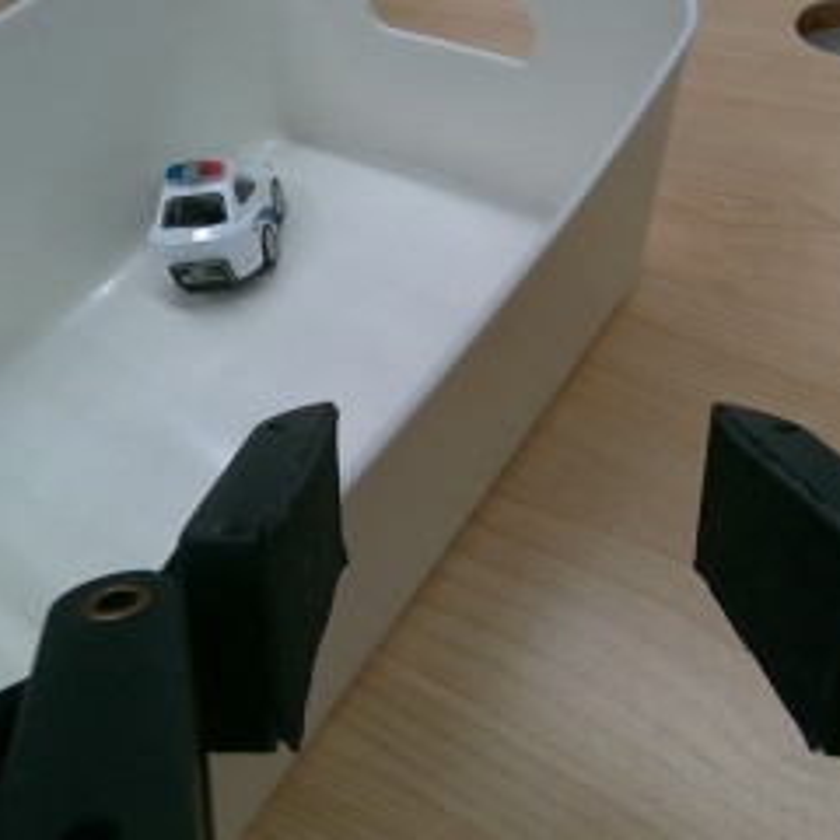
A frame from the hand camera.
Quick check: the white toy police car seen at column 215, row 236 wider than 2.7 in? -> nope
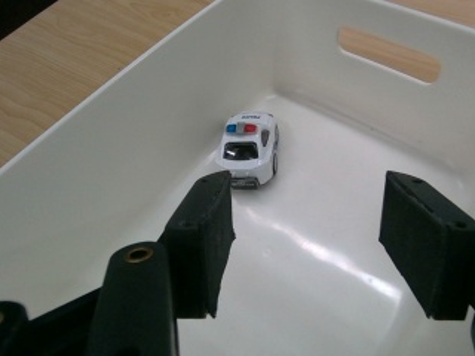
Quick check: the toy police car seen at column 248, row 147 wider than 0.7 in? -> yep
